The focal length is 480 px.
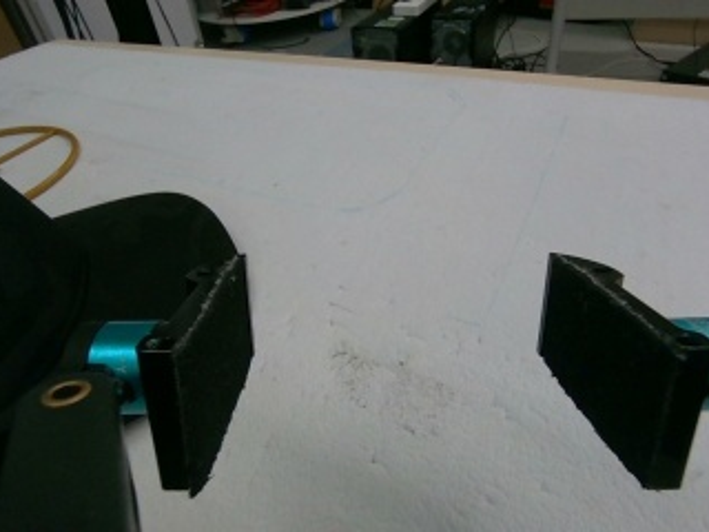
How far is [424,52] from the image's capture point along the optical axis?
63.36 inches

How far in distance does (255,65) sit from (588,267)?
45.2 cm

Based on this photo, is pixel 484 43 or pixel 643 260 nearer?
pixel 643 260

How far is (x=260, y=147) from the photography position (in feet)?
1.094

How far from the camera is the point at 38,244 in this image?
0.615 feet

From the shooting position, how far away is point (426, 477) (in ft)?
0.486

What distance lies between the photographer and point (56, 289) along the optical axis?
0.612ft

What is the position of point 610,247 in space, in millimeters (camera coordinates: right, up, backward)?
(115, 9, -218)

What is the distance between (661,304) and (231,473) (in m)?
0.173

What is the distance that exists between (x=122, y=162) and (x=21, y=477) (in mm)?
332

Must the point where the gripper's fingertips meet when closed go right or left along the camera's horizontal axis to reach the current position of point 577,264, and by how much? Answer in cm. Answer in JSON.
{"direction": "right", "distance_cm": 3.6}

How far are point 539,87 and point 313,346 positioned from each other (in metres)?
0.284

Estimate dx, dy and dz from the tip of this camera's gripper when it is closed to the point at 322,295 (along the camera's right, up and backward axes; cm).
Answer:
(-2.1, -0.7, -10.2)

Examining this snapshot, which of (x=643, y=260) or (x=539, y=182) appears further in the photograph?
(x=539, y=182)

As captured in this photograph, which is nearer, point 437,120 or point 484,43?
point 437,120

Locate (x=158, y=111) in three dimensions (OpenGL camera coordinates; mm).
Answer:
(-167, 131, -405)

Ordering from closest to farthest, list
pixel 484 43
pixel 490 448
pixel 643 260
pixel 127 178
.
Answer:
pixel 490 448, pixel 643 260, pixel 127 178, pixel 484 43

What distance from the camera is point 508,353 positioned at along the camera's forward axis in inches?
7.06

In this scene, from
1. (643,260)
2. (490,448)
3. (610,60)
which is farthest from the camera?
(610,60)

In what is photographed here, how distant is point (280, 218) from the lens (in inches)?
10.38

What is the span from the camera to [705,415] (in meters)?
0.153

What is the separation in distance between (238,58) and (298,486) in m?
0.460

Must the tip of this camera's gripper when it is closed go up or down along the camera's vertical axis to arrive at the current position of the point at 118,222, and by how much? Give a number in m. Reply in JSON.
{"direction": "up", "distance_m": 0.029}

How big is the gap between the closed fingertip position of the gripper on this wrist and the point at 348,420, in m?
0.072

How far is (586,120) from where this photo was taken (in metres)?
0.313

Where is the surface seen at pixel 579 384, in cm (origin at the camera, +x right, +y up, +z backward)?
(4.2, -2.2, -9.0)
